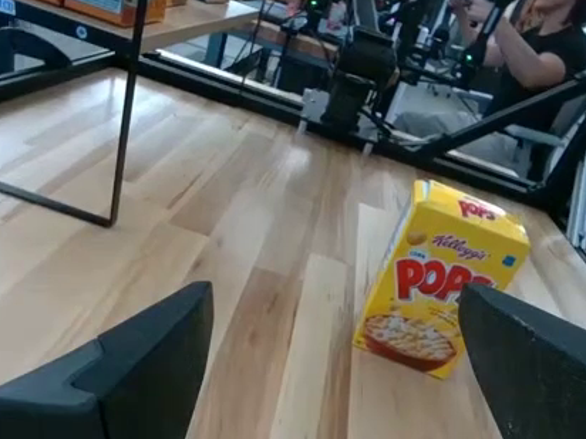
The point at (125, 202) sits 16.1 in from the camera.
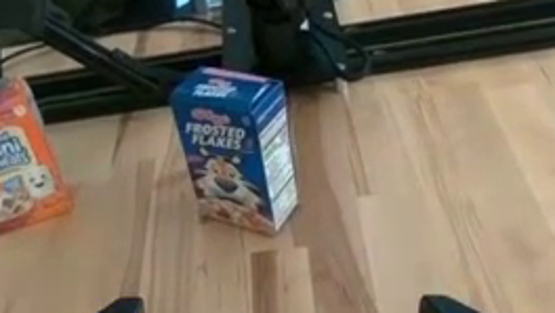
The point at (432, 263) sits 19.8 in from the camera.
